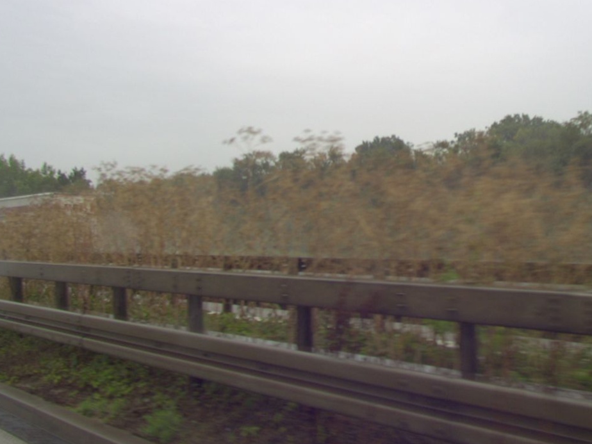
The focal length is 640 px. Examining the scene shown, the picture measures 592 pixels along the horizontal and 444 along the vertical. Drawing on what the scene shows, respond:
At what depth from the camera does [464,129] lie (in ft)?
16.8

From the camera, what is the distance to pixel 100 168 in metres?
8.31

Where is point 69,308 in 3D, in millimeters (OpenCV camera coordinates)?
(-3132, 1180, 9438)

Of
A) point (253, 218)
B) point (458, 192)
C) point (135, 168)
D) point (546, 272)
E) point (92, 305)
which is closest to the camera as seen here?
point (546, 272)

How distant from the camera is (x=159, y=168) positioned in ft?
22.0

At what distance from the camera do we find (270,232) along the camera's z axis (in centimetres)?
572

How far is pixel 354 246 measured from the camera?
500 centimetres

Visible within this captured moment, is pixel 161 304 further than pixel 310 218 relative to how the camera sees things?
Yes

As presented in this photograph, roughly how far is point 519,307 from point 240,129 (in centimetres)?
308

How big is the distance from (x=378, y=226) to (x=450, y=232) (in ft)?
1.78

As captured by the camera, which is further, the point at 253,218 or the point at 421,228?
the point at 253,218

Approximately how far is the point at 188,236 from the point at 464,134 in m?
3.47

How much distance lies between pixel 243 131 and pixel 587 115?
27.9 metres

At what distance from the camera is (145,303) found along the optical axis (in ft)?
30.5

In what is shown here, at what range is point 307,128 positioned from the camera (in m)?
4.96

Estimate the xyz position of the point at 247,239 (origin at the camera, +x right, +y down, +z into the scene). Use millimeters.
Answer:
(-374, 142, 5251)

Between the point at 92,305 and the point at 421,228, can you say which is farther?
the point at 92,305

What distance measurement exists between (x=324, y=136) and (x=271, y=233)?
0.97 meters

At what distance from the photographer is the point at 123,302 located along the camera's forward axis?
29.1 ft

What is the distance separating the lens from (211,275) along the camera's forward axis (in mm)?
4774

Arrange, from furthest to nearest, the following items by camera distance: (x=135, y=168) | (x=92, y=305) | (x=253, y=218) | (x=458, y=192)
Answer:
1. (x=92, y=305)
2. (x=135, y=168)
3. (x=253, y=218)
4. (x=458, y=192)

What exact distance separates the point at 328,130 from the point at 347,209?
668 mm

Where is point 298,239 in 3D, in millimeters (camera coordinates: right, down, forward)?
(32, 139, 5093)
